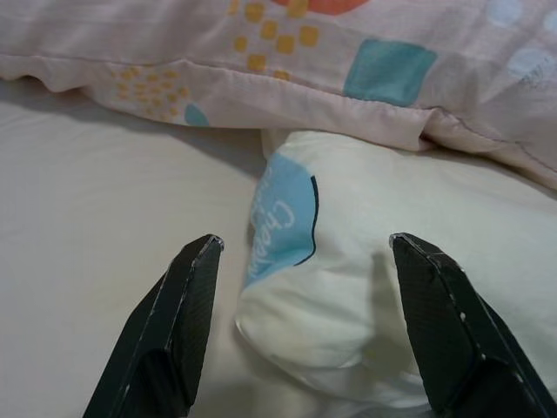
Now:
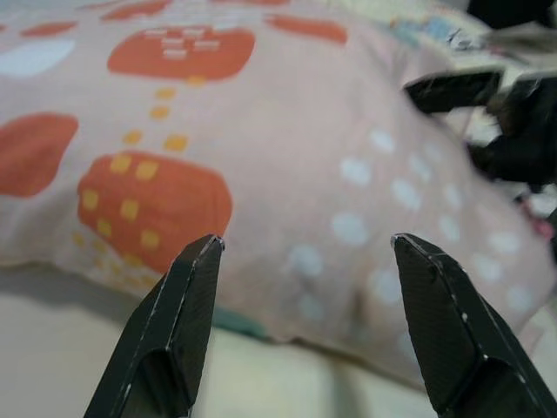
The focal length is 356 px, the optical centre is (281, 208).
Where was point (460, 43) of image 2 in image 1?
out of view
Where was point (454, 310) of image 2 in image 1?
on the gripper
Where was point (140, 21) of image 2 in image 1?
out of view
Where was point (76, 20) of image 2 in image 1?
out of view
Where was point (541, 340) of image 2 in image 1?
out of view
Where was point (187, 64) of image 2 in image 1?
out of view
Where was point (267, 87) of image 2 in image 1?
out of view
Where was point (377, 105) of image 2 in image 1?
out of view
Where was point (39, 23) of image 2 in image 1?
out of view
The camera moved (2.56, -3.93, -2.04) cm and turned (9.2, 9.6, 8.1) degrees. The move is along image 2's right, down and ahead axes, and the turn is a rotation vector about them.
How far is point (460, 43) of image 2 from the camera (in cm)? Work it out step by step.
Same point in image 1: out of view, so can't triangulate
Depth by eye ≈ 67.5 cm
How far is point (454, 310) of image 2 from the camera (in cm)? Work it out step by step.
Same point in image 1: it moves with the camera, so can't triangulate
Depth by eye ≈ 7.5 cm
